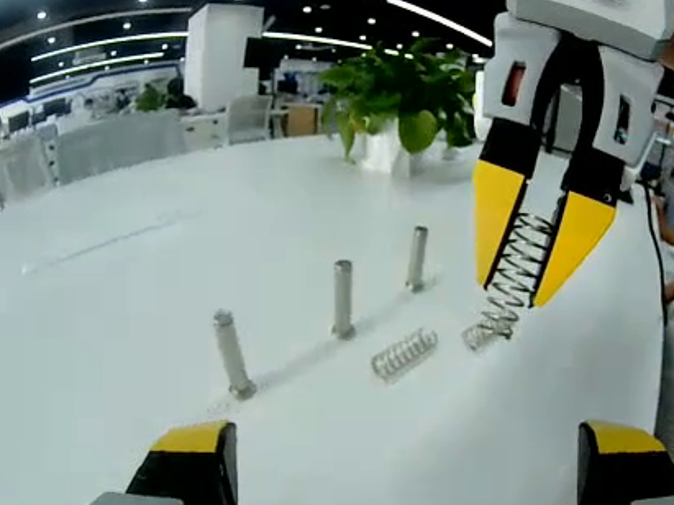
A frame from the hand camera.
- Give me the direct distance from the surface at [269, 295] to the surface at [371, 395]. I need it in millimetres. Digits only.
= 140
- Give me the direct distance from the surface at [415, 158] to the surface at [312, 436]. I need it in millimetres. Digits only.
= 670
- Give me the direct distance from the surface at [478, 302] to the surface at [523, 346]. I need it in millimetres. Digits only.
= 68
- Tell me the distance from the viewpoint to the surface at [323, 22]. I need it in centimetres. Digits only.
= 516.0
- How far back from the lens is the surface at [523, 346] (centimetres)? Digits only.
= 23.4
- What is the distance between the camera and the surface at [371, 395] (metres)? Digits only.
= 0.200
